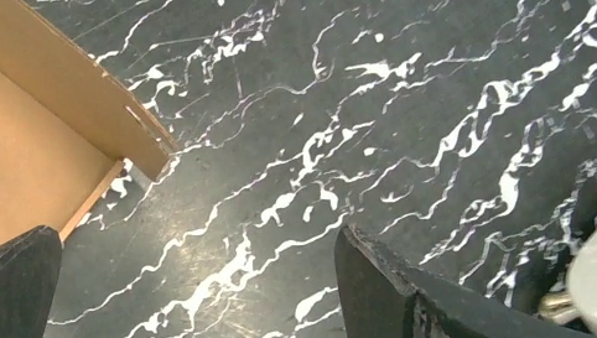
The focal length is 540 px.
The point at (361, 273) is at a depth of 13 centimetres.
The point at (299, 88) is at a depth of 40 centimetres.
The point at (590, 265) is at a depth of 42 centimetres.
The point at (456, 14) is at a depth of 46 centimetres.
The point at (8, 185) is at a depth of 32 centimetres.
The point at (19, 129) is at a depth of 33 centimetres.
